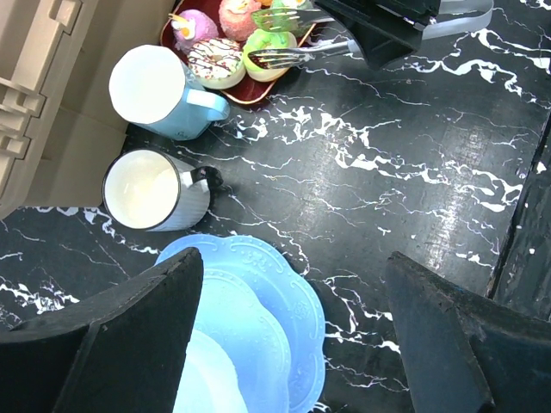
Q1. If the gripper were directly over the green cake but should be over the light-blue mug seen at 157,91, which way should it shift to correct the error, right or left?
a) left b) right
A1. a

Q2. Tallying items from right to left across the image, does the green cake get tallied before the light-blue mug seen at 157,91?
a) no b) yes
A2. b

